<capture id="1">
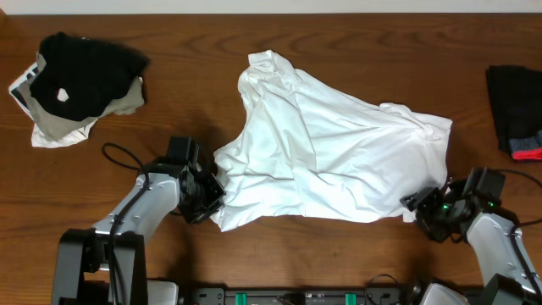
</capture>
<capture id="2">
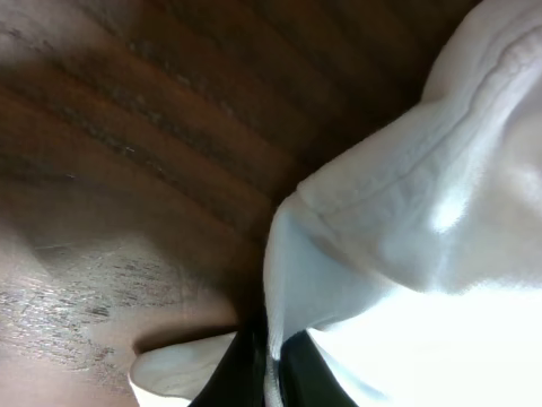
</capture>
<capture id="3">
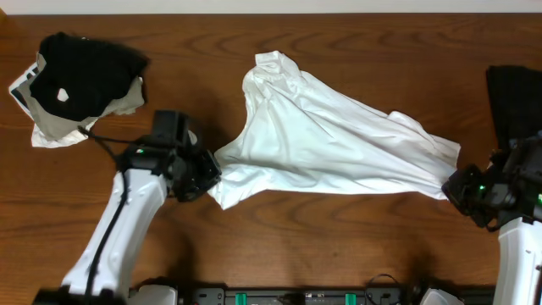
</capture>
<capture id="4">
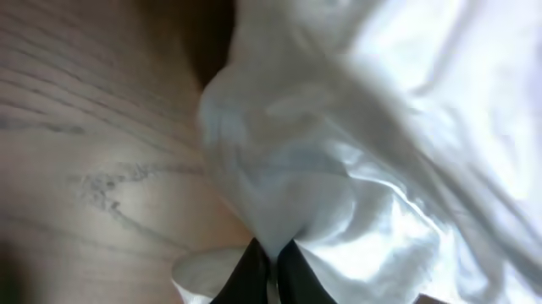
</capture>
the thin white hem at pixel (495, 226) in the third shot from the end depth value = 83 millimeters
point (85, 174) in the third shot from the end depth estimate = 62 millimeters
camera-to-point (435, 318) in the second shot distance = 97 millimeters
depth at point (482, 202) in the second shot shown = 79 millimeters
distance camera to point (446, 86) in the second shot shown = 66 millimeters
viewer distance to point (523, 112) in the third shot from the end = 69 millimeters
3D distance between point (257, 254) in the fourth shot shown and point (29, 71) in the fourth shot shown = 138 millimeters
